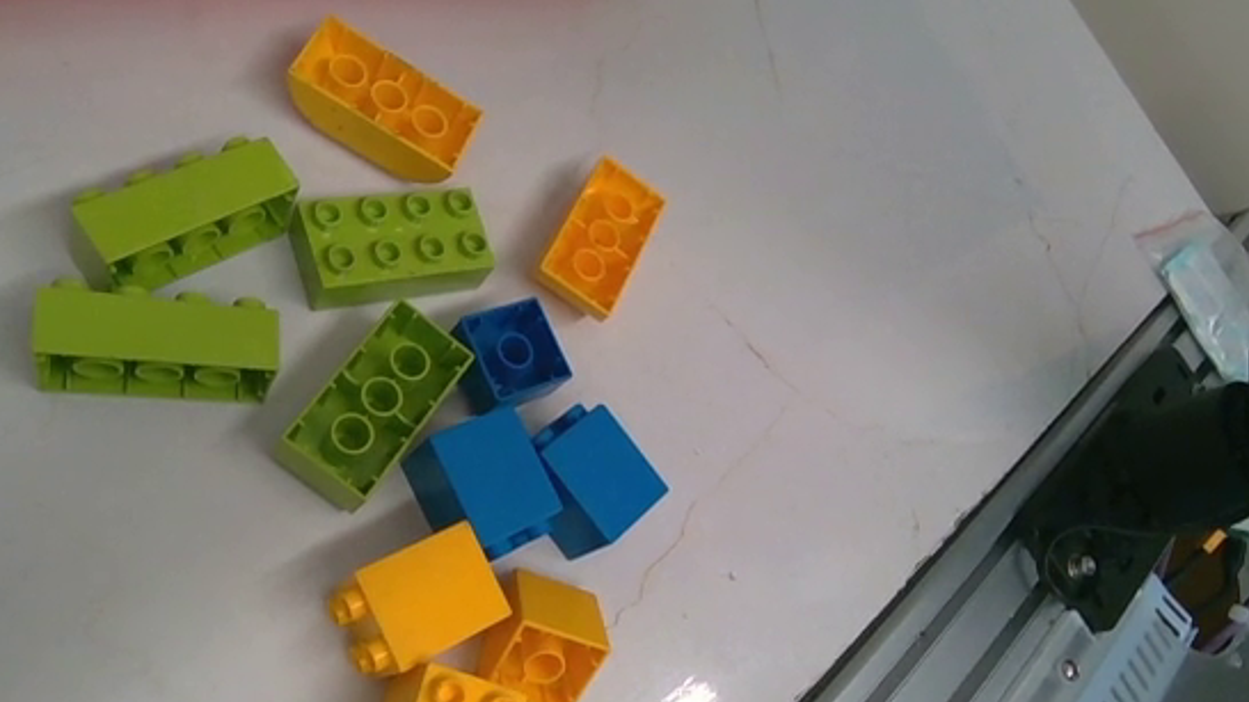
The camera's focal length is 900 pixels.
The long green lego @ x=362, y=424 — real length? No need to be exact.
The object referred to as the long green lego @ x=362, y=424 is roughly 3 inches long.
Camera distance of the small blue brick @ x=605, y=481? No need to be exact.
Relative to the camera, the small blue brick @ x=605, y=481 sits at a depth of 12 inches.
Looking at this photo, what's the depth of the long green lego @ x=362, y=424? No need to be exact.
The long green lego @ x=362, y=424 has a depth from the camera of 11 inches.
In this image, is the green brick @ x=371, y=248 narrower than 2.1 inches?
yes
